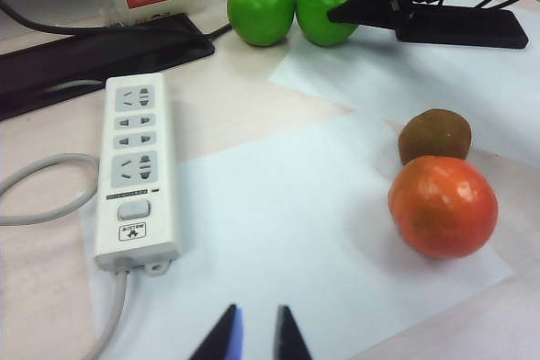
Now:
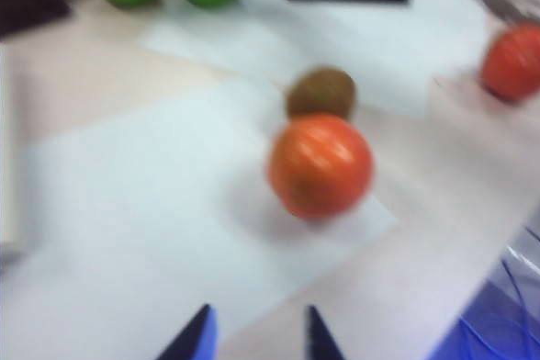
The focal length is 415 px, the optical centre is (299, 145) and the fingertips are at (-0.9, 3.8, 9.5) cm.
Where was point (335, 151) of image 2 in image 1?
[462, 191]
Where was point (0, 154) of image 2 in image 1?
[166, 168]
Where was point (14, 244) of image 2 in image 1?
[174, 245]
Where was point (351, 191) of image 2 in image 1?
[475, 233]
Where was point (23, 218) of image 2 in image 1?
[178, 223]
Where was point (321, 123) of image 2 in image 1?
[445, 164]
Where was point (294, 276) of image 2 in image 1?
[411, 311]
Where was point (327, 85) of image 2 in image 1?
[442, 127]
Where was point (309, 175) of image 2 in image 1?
[437, 212]
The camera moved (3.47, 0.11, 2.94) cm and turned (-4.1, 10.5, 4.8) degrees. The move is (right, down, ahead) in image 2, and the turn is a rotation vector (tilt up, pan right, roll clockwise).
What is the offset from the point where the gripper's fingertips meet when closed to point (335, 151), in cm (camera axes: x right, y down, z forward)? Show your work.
In image 1: (462, 191)
Lens distortion: small
Corrected for the turn = (462, 191) rotated by (4.1, -10.5, -4.8) degrees = (381, 150)
Shift in x = 381 - 335 = 46 px
Pixels from centre = 381 - 299 = 82 px
Depth = (focal length * move right - pixels from centre * move ahead) / shift = (415 * 3.47 - 82 * 2.94) / 46 = (1440.05 - 241.08) / 46 = 1198.97 / 46 = 26.1 cm
Right of the camera = (x - centre x) * depth / focal length = (335 - 299) * 26.1 / 415 = 2.3 cm
Down from the camera = (y - centre y) * depth / focal length = (151 - 145) * 26.1 / 415 = 0.4 cm
Offset = (right, down, depth) - fingertips = (2.3, 0.4, 26.1) - (-0.9, 3.8, 9.5) = (3.2, -3.4, 16.6) cm
Would closing now pinch that exact spot? no
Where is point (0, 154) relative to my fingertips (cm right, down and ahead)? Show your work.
In image 1: (166, 168)
Lens distortion: small
Corrected for the turn = (166, 168) rotated by (4.1, -10.5, -4.8) degrees = (78, 154)
Shift in x = 78 - 0 = 78 px
Pixels from centre = 78 - 299 = -221 px
Depth = (focal length * move right - pixels from centre * move ahead) / shift = (415 * 3.47 - (-221) * 2.94) / 78 = (1440.05 - (-649.74)) / 78 = 2089.79 / 78 = 26.8 cm
Right of the camera = (x - centre x) * depth / focal length = (0 - 299) * 26.8 / 415 = -19.3 cm
Down from the camera = (y - centre y) * depth / focal length = (154 - 145) * 26.8 / 415 = 0.6 cm
Offset = (right, down, depth) - fingertips = (-19.3, 0.6, 26.8) - (-0.9, 3.8, 9.5) = (-18.4, -3.2, 17.3) cm
Would closing now pinch that exact spot? no
